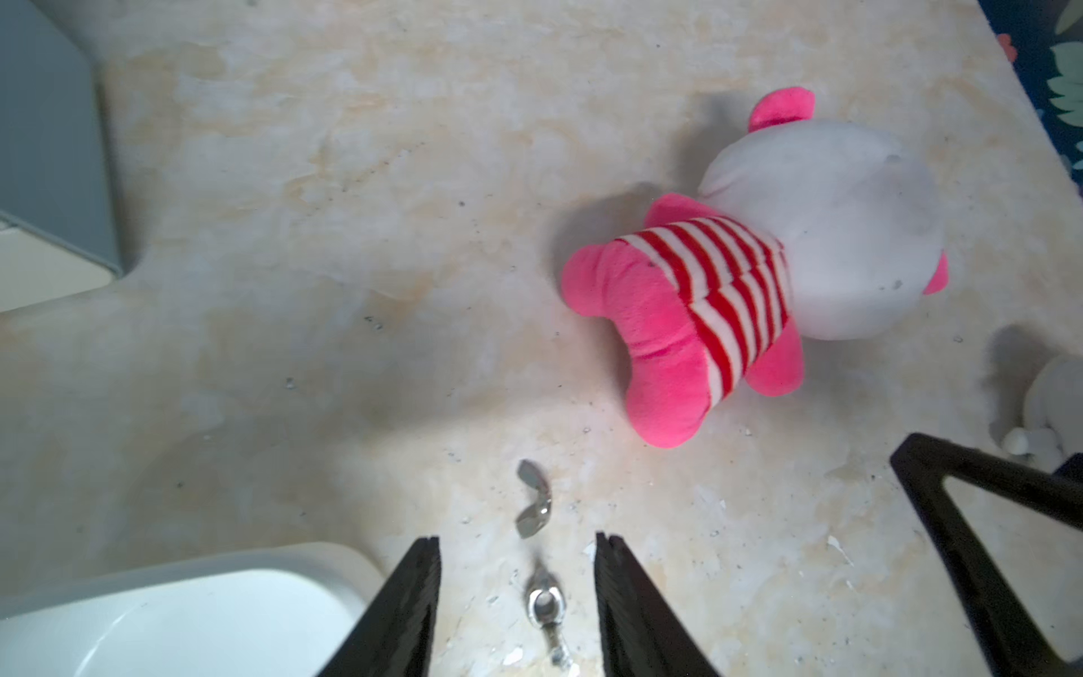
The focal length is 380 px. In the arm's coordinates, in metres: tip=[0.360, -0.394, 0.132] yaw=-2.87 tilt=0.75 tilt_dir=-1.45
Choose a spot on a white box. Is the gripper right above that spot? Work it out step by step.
White box: pixel (175, 615)
Going straight down, the gripper lands at: (501, 500)
Offset right in the picture ≈ -0.150 m
Offset up in the picture ≈ -0.044 m
Picture right, in the arm's axes = (cos(yaw), sin(yaw)) = (cos(-2.87), sin(-2.87)) = (-0.963, -0.268)
Picture up, in the arm's axes = (-sin(yaw), cos(yaw)) = (0.268, -0.963)
Move = offset right × picture right + offset up × picture up = -0.150 × (-0.963, -0.268) + (-0.044) × (0.268, -0.963) = (0.133, 0.083) m
New position = tip + move = (0.360, -0.394) + (0.133, 0.083) = (0.493, -0.311) m
Length of the move = √(0.133² + 0.083²) = 0.157 m
Lined up (within 0.02 m)? 0.157 ≥ 0.02, so no
